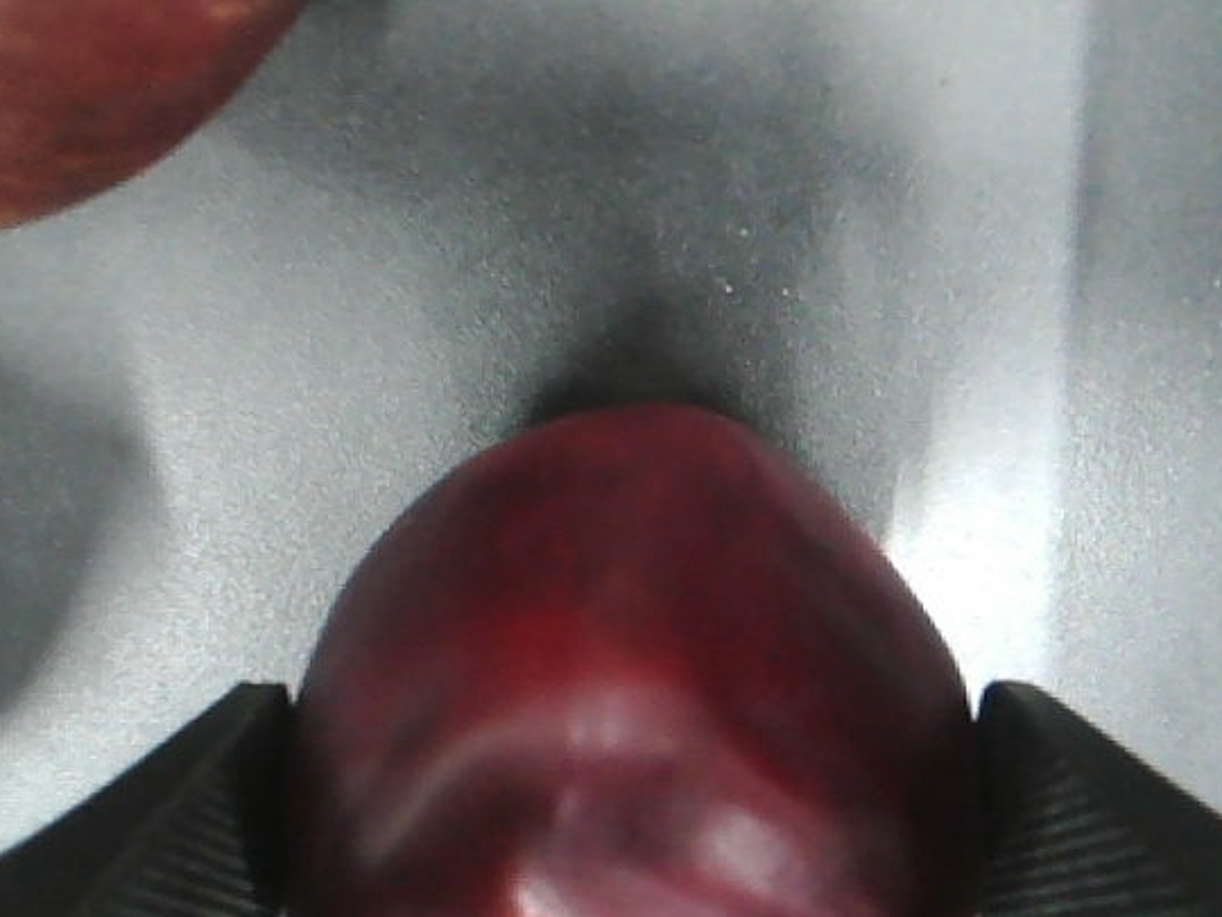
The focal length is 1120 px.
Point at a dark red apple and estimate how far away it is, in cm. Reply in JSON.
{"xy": [639, 784], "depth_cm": 9.1}
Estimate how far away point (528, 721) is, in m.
0.095
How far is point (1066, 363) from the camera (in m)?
0.148
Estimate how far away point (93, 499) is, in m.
0.164
